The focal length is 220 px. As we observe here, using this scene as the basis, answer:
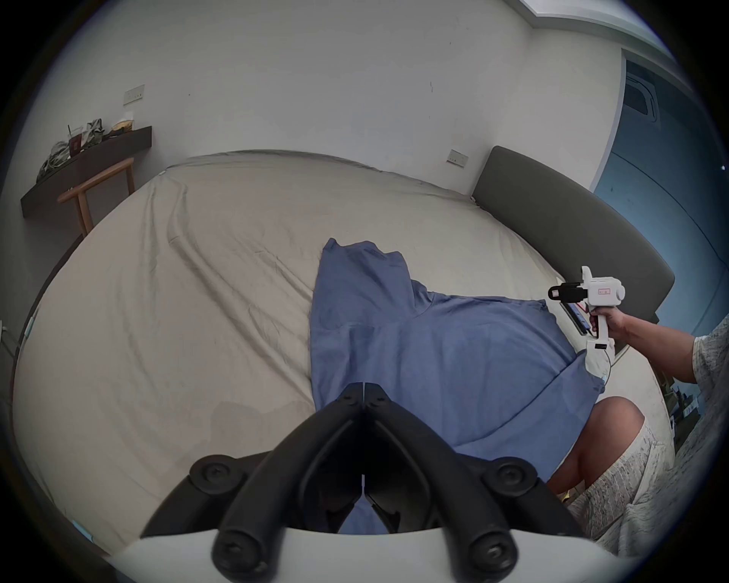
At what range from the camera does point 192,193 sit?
47.1 cm

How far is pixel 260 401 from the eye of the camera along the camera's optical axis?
190mm

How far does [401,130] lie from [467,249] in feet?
3.134

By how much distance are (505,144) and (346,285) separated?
1.687m

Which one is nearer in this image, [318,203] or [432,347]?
[432,347]

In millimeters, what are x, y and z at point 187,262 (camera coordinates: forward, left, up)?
(286, 303, 51)

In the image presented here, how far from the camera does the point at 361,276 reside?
379mm

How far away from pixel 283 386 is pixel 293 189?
0.613 meters

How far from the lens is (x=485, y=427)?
8.78 inches

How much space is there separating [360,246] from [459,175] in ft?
4.552

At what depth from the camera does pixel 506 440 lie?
0.676 ft

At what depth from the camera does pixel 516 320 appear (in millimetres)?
423

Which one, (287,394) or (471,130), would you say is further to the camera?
(471,130)

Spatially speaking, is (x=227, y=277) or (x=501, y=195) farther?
(x=501, y=195)

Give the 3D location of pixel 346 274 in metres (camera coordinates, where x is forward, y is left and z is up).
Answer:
(0.374, 0.031, 0.031)

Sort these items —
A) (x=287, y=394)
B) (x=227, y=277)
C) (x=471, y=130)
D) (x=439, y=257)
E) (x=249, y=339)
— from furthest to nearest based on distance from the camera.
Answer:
(x=471, y=130) > (x=439, y=257) > (x=227, y=277) > (x=249, y=339) > (x=287, y=394)

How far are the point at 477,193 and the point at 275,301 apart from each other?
5.484 feet

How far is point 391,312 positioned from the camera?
13.20 inches

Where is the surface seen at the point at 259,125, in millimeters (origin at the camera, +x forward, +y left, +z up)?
(841, 564, 898)

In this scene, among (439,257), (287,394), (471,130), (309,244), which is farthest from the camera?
(471,130)

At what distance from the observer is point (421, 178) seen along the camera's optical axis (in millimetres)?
1322

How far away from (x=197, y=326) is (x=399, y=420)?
272 millimetres

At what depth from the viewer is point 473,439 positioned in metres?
0.208
